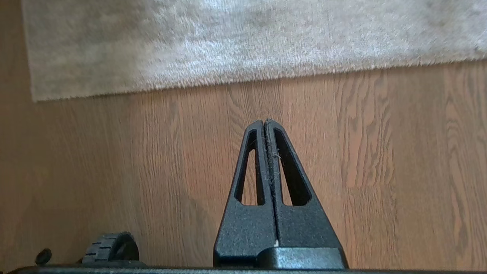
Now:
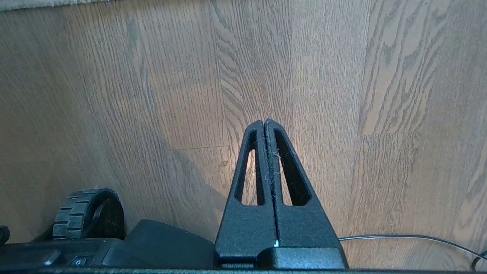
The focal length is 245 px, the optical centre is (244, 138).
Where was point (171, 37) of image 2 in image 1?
[199, 112]
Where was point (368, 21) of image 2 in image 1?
[335, 102]
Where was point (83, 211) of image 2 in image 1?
[111, 245]
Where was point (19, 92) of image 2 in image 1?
[83, 150]
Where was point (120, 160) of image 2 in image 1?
[145, 208]
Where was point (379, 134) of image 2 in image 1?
[360, 186]
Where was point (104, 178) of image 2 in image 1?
[127, 225]
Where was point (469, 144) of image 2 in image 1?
[440, 196]
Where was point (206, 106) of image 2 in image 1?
[220, 162]
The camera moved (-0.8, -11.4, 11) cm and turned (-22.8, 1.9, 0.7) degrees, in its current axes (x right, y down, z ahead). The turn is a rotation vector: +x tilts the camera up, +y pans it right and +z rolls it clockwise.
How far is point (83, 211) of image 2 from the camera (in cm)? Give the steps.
In image 1: (111, 245)
Lens distortion: small
With the camera's turn undone = (111, 245) rotated by (22.8, -1.9, -0.7) degrees = (113, 144)
Disparity in y = 144 − 211 = -67 px
Pixels from centre = 144 − 138 = 6 px
Depth = (focal length × move down − pixels from centre × move ahead) / disparity = (245 × (-11.4) − 6 × 11) / (-67) = (-2793 − 66) / (-67) = -2859 / (-67) = 42.7 cm
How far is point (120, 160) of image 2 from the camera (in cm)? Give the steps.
In image 1: (145, 208)
Lens distortion: small
With the camera's turn undone = (145, 208) rotated by (22.8, -1.9, -0.7) degrees = (139, 110)
Disparity in y = 110 − 160 = -50 px
Pixels from centre = 110 − 138 = -28 px
Depth = (focal length × move down − pixels from centre × move ahead) / disparity = (245 × (-11.4) − (-28) × 11) / (-50) = (-2793 − (-308)) / (-50) = -2485 / (-50) = 49.7 cm
